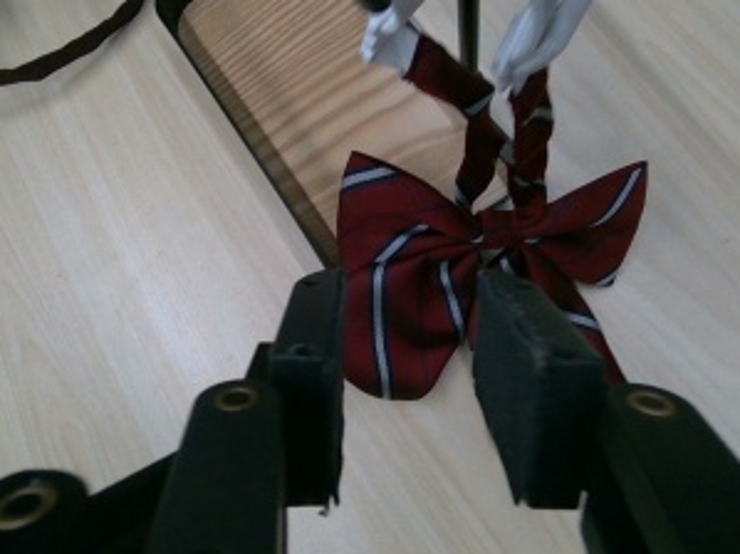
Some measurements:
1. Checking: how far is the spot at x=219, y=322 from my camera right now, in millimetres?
271 millimetres.
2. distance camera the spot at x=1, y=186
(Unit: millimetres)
Estimated at 300 millimetres.
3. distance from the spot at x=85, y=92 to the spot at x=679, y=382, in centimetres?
It's about 34.4 centimetres.
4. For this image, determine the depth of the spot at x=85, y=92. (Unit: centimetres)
I'd say 30.4 centimetres.
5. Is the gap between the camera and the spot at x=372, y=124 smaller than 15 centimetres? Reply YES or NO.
NO
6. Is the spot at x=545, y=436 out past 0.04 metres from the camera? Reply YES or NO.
YES
